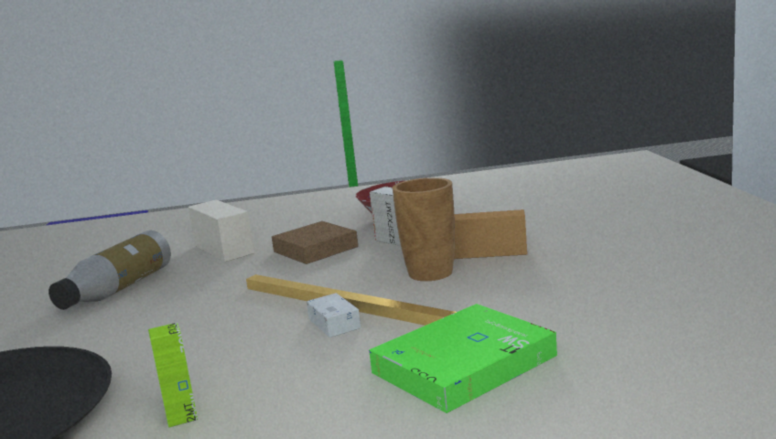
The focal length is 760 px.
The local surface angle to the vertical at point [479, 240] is 0 deg.
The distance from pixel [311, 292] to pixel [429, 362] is 0.224 m.
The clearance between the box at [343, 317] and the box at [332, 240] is 0.155 m.
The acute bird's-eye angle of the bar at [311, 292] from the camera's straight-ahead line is 51 deg.
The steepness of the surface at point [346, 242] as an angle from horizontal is 90 deg.
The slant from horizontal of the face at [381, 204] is 90 deg.
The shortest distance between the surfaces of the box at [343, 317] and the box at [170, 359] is 0.140 m.
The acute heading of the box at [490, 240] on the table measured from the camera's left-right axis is 7 deg.
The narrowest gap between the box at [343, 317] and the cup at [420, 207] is 0.095 m.
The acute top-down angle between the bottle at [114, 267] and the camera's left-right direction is 67 deg.
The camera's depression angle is 16 deg.
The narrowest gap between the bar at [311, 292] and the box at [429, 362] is 0.007 m.
